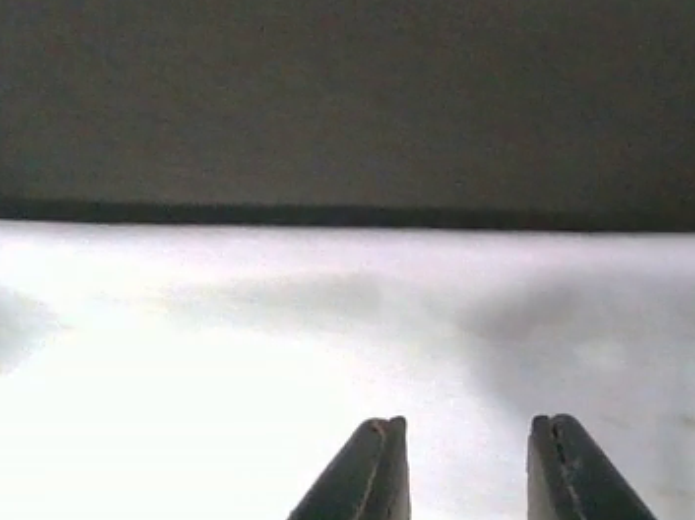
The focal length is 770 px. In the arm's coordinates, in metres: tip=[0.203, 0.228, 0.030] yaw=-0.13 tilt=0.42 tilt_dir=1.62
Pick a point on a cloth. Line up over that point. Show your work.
Cloth: pixel (93, 412)
Going straight down, the gripper lands at: (479, 403)
Error right in the image ~ -0.061 m
Error up in the image ~ -0.003 m
Image right, in the arm's axes = (cos(yaw), sin(yaw)) = (cos(-0.13), sin(-0.13)) = (0.992, -0.130)
Image up, in the arm's axes = (-sin(yaw), cos(yaw)) = (0.130, 0.992)
Move = error right * image right + error up * image up = -0.061 * (0.992, -0.130) + (-0.003) * (0.130, 0.992) = (-0.061, 0.005) m
New position = tip + move = (0.203, 0.228) + (-0.061, 0.005) = (0.142, 0.233) m
Distance to move = sqrt((-0.061)**2 + 0.005**2) = 0.061 m
Lined up to begin with (within 0.02 m)? 0.061 >= 0.02, so no
